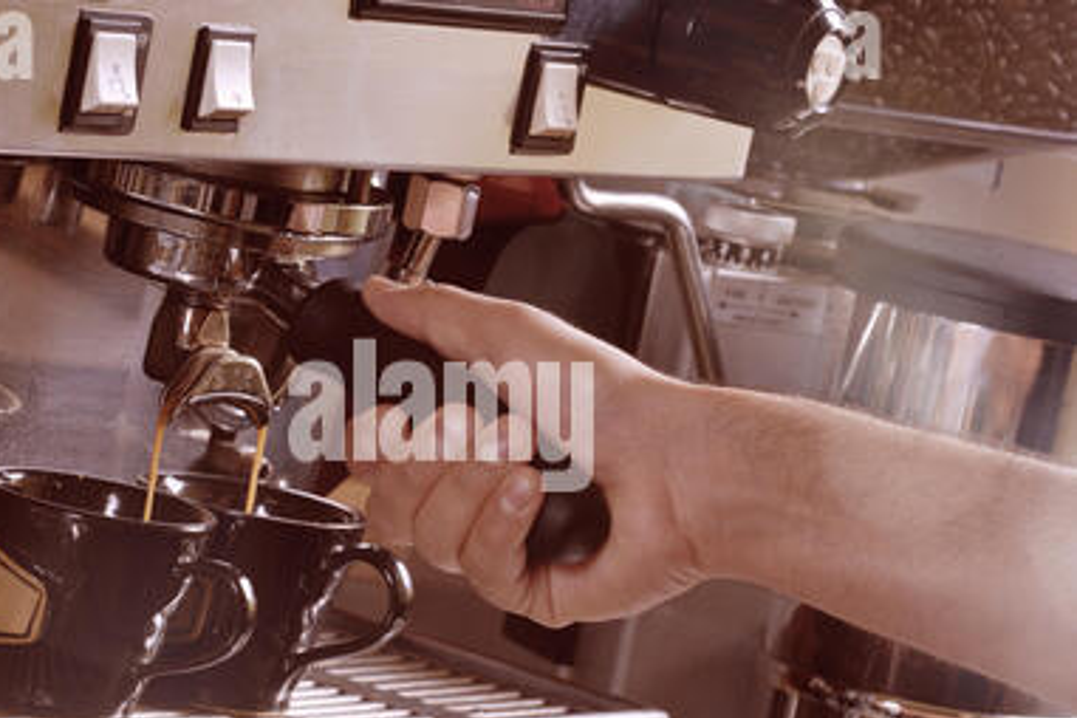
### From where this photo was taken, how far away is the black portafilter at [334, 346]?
98.3 centimetres

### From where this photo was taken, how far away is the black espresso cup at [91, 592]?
97.8 centimetres

